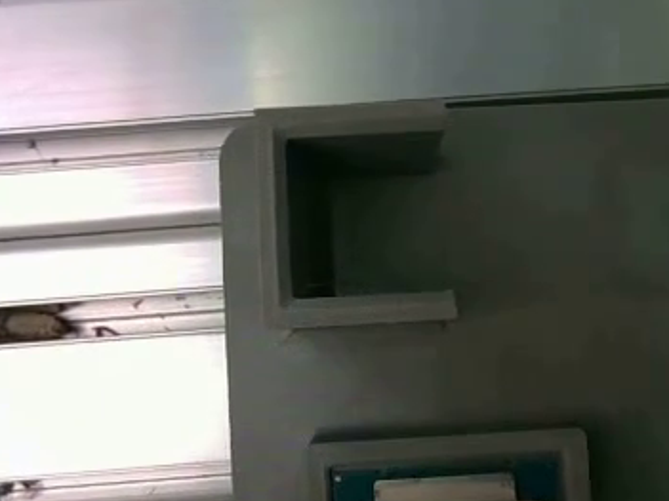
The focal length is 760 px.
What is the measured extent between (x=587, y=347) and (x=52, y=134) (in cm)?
13.3

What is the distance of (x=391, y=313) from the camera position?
12.9 cm

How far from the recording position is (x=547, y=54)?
17.4cm

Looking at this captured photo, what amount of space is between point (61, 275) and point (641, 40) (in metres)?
0.15

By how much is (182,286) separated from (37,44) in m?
0.07

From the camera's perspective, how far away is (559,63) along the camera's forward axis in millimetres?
174

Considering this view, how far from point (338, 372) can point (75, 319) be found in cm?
6.4

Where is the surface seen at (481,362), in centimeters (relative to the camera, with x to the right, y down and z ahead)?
(3.2, 2.5, 16.4)

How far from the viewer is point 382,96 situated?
0.579 ft

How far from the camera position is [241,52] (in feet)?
0.59

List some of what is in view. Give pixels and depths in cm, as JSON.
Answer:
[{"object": "grey fixture plate", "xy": [595, 286], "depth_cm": 16.3}]

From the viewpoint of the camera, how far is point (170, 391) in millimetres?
175

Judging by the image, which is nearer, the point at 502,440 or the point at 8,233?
the point at 502,440

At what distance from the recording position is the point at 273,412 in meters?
0.17

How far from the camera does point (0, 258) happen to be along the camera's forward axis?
18.1cm

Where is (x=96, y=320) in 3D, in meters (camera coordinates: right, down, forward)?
(-0.055, 0.017, 0.181)

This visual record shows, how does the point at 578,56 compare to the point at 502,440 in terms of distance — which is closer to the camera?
the point at 502,440
